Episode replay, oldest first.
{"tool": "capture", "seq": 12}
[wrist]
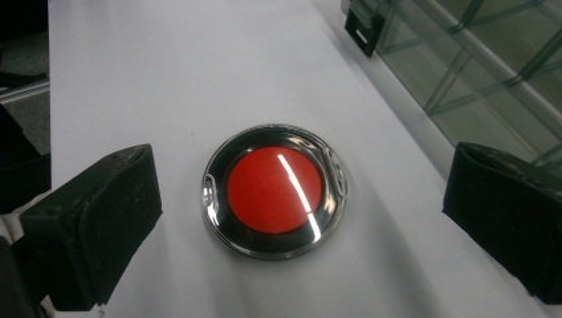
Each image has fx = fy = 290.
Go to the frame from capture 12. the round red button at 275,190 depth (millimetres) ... 123
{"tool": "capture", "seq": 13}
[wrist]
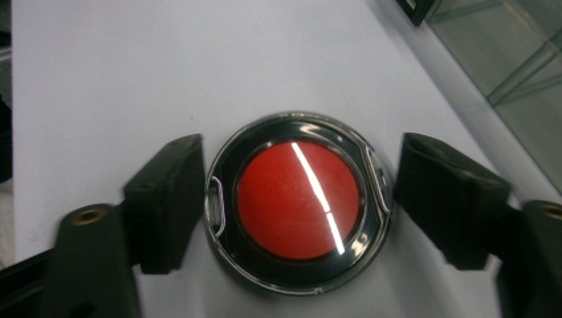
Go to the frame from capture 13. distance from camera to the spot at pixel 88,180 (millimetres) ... 105
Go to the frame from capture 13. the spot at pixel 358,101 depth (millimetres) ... 117
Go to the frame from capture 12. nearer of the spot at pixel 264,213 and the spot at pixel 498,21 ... spot at pixel 264,213
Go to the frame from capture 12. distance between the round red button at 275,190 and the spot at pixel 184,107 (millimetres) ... 71
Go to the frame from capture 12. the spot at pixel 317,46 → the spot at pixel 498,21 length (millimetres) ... 100
